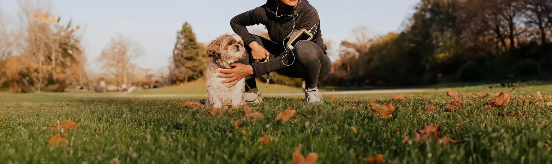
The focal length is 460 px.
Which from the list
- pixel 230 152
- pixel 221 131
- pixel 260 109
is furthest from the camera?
pixel 260 109

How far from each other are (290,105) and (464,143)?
2.85 m

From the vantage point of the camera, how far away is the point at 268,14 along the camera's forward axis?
18.6 feet

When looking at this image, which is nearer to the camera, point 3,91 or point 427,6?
point 3,91

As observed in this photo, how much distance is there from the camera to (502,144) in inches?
98.4

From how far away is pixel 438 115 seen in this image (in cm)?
406

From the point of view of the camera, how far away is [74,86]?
4322 centimetres

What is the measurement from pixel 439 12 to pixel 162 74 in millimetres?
31653

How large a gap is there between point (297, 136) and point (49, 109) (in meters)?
5.61

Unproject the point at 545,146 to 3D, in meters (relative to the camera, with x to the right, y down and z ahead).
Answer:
(1.46, 0.35, 2.50)

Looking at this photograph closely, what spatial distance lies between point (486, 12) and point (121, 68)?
120 feet

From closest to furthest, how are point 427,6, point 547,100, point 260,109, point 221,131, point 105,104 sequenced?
point 221,131 < point 260,109 < point 547,100 < point 105,104 < point 427,6

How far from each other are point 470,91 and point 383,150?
10.8 meters

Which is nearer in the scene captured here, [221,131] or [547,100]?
[221,131]

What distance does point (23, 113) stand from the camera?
6.43 metres

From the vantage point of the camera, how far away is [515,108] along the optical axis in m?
4.76

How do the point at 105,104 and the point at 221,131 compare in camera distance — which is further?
the point at 105,104

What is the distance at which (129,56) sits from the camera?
50303mm

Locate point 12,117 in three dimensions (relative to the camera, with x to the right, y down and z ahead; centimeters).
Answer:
(-321, 43, 565)

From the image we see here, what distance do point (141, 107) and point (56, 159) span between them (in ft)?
14.0

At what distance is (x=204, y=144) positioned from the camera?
2.68 m

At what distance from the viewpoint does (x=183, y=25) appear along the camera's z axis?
51.5m

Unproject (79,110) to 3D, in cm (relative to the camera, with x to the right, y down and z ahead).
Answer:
(-276, 40, 650)
